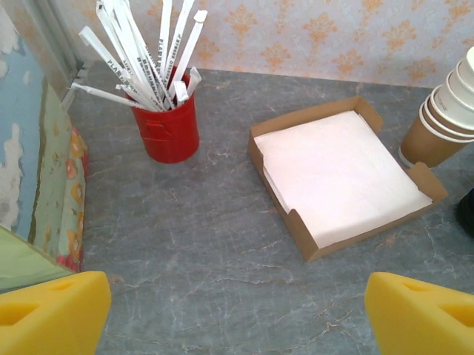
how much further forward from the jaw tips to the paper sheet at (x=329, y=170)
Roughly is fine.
Approx. 330 mm.
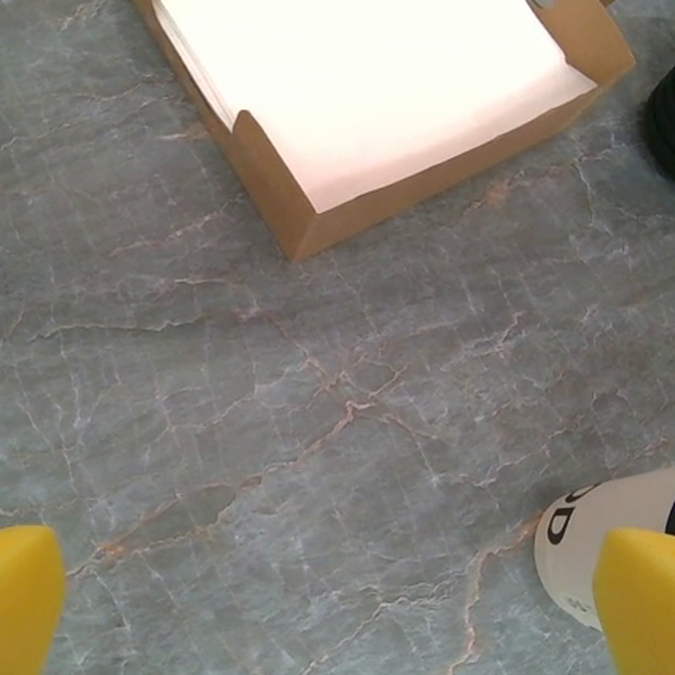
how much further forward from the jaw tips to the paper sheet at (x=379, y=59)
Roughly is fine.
Approx. 287 mm.
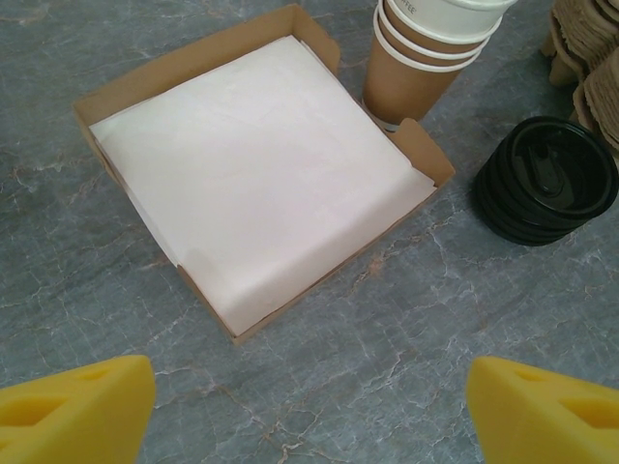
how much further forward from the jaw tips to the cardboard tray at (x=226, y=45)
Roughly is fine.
Approx. 290 mm.
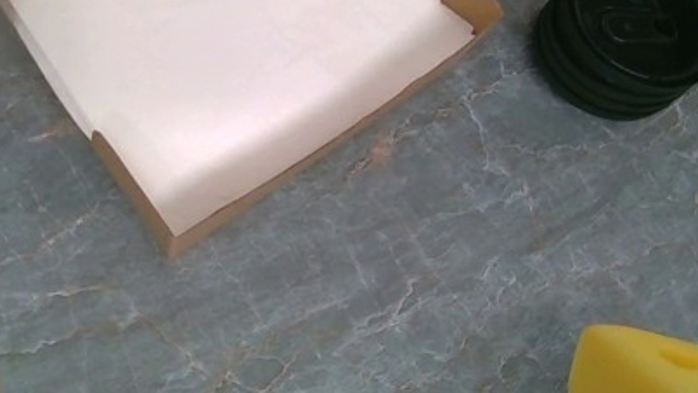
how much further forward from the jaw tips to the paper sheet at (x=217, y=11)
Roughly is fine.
Approx. 273 mm.
